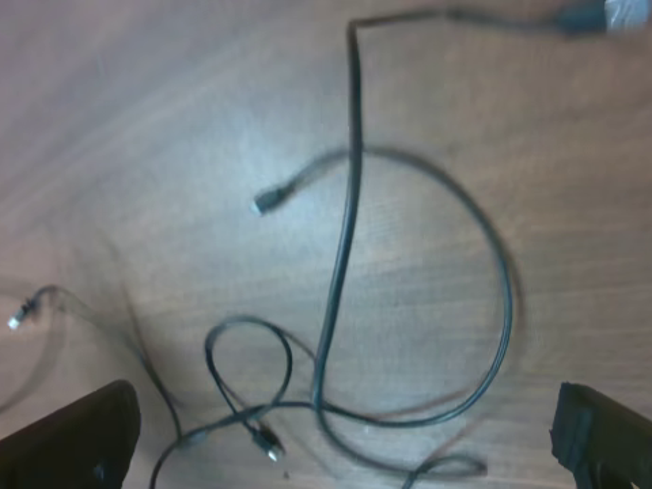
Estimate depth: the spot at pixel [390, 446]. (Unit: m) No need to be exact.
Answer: about 0.25 m
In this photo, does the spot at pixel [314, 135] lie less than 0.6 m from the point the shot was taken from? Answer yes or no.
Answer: yes
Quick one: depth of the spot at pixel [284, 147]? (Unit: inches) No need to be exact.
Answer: about 10 in
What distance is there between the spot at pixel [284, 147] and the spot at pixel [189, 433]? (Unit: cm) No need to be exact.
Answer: about 24 cm
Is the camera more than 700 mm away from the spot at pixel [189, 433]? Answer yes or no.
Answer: no
